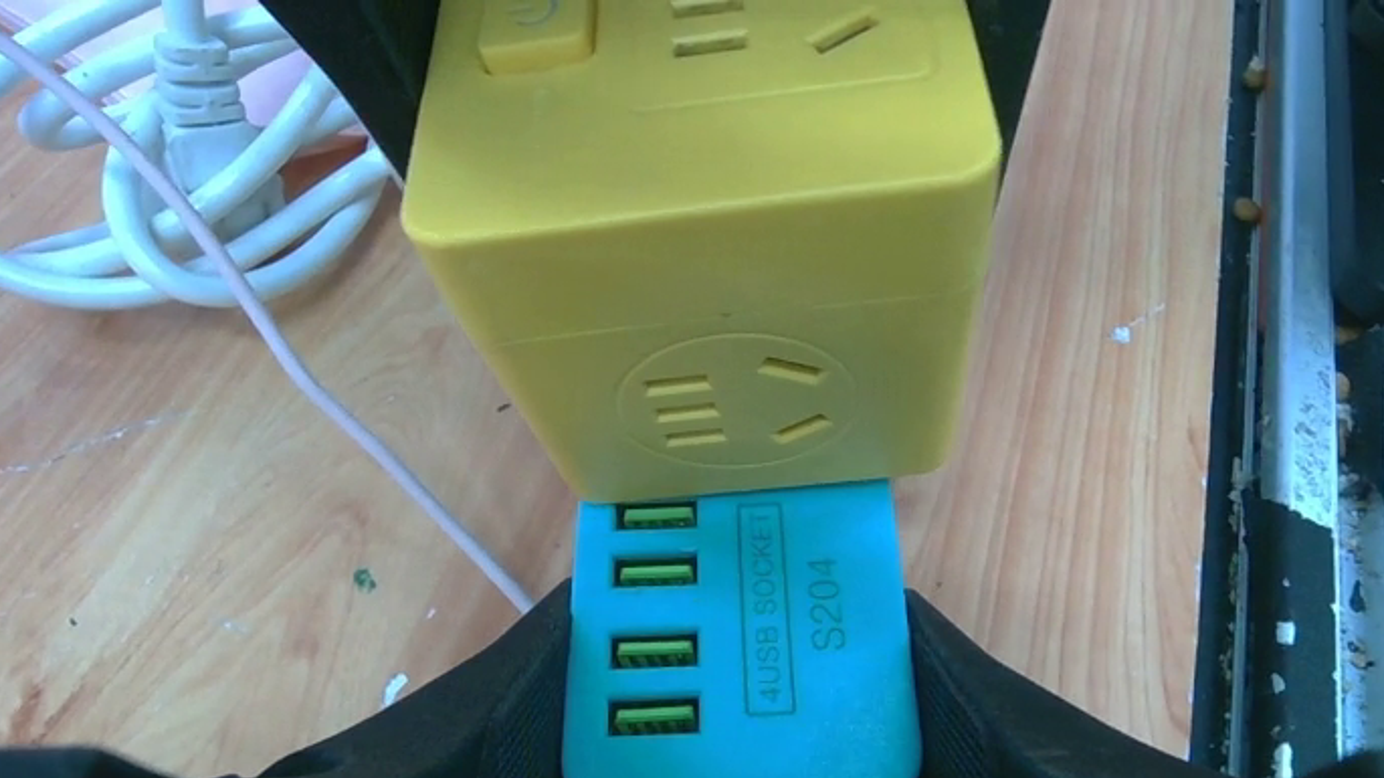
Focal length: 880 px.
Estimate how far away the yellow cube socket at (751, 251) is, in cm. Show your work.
Physical size ~ 5.8 cm
Edges: (419, 251), (986, 251)
Size in the image = 986 - 419 = 567 px
Distance = focal length * physical size / size in the image = 880 * 5.8 / 567 = 9.0 cm
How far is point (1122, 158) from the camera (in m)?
0.22
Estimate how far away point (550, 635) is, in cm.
11.7
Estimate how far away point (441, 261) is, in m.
0.09
